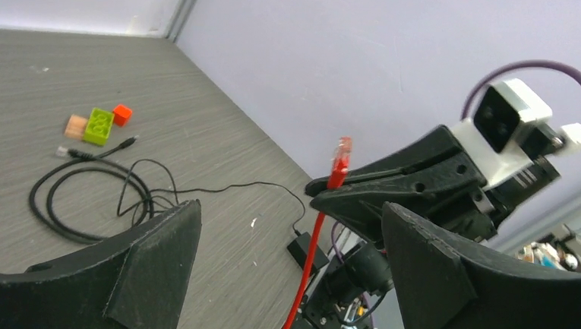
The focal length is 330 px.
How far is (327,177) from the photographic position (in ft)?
0.783

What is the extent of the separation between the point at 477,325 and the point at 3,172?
1.743 feet

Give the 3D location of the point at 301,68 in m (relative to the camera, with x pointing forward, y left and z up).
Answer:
(0.830, -0.027, 0.241)

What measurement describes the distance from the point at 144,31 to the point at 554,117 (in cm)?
97.6

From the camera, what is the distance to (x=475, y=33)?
661 millimetres

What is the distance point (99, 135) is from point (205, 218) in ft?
0.697

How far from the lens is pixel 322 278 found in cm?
60.9

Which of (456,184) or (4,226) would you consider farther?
(4,226)

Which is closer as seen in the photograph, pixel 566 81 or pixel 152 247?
pixel 152 247

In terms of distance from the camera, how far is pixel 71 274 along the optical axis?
6.5cm

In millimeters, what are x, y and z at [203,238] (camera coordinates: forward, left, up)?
(530, 139, -119)

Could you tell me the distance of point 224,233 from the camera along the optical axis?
562 mm

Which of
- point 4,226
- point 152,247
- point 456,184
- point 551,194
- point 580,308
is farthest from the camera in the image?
point 551,194

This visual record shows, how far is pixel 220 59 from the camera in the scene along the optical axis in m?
0.913

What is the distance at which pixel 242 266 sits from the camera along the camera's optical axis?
53.8cm

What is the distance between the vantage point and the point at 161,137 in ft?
2.077

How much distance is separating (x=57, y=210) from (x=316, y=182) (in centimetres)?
37.1

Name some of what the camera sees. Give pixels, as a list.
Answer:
- plug (342, 149)
